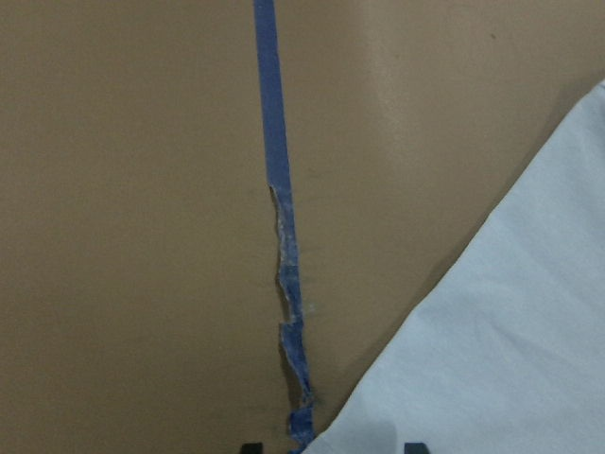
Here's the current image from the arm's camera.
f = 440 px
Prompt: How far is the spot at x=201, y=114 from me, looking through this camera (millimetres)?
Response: 191 millimetres

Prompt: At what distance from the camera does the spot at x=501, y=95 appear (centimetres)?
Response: 22.0 centimetres

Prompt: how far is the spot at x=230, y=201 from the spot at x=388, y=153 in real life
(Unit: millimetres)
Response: 75 millimetres

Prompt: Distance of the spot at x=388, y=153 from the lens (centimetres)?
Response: 20.0 centimetres

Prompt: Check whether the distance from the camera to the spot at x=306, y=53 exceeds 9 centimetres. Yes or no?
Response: yes

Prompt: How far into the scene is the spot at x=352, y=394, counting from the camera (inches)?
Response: 6.5 inches

